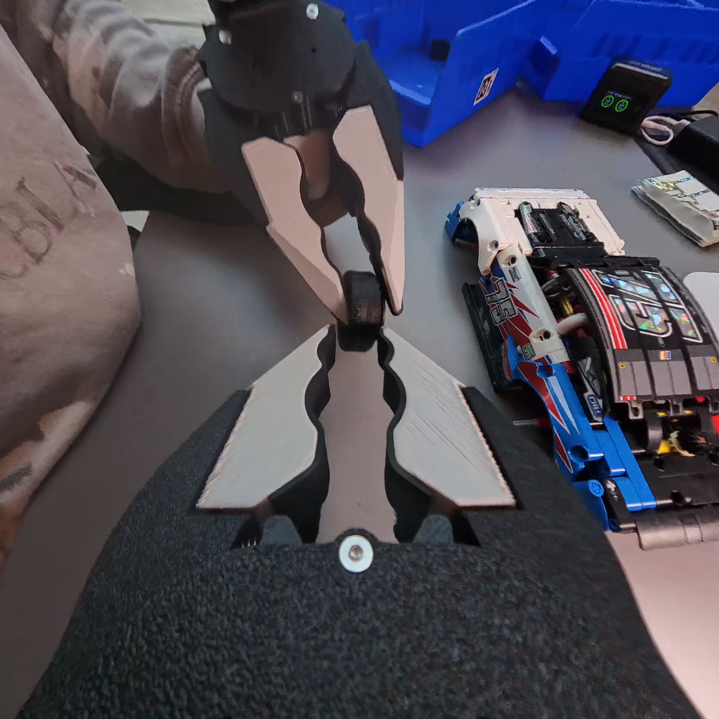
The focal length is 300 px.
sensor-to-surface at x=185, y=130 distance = 23 centimeters.
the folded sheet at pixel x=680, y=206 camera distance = 32 centimeters.
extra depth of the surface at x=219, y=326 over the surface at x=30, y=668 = 9 centimeters.
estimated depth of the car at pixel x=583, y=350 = 17 centimeters.
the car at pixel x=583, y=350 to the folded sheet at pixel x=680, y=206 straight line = 31 centimeters.
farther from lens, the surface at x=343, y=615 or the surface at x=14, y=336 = The surface at x=14, y=336.
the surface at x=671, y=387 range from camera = 16 centimeters.
